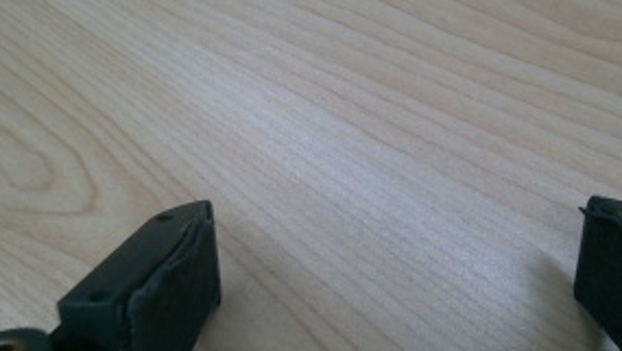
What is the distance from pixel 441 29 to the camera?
0.462ft

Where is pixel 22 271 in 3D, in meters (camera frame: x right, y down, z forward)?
(-0.064, 0.022, 0.112)

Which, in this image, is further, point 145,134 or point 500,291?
point 145,134

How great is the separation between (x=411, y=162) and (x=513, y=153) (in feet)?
0.087

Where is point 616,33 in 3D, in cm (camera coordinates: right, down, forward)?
(9.2, -4.3, 13.5)

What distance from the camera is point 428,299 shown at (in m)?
0.100

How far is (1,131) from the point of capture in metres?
0.134

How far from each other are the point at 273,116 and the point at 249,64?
20 mm

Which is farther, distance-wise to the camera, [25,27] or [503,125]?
[25,27]

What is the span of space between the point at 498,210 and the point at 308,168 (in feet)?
0.155

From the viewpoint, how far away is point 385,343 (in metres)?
0.097

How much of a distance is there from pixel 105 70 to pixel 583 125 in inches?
5.24

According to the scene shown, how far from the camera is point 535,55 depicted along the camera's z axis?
0.133 metres

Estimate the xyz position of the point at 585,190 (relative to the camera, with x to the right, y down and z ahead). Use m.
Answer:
(0.068, 0.004, 0.110)

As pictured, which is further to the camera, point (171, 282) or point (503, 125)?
point (503, 125)

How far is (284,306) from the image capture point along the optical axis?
102 millimetres

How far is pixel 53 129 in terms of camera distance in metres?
0.132

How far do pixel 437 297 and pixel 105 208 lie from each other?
0.081m

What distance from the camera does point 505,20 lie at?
0.141 meters

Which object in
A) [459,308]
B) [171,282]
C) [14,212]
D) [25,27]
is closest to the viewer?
[171,282]

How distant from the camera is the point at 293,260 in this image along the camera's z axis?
0.107 metres

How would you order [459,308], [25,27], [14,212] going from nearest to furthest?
[459,308] < [14,212] < [25,27]

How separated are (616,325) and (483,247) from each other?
3.5 centimetres
